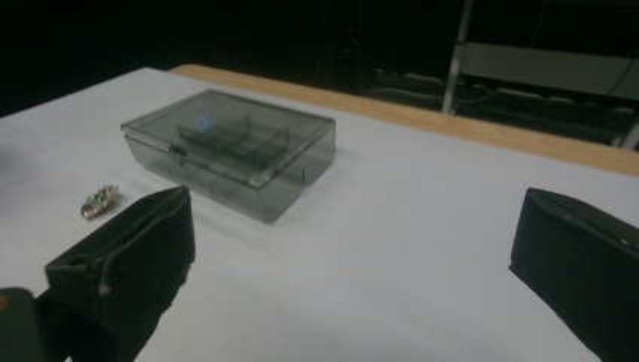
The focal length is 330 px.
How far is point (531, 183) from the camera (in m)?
0.320
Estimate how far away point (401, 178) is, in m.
0.331
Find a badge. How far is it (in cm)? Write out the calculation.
Pixel: (98, 201)
Edge pixels: (82, 214), (117, 188)
Apparent size = √((117 - 82)² + (214 - 188)²) = 44 px
Real size ≈ 3.8 cm
Depth = focal length · real size / apparent size = 330 · 3.8 / 44 = 28.5 cm
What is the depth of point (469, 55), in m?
1.538
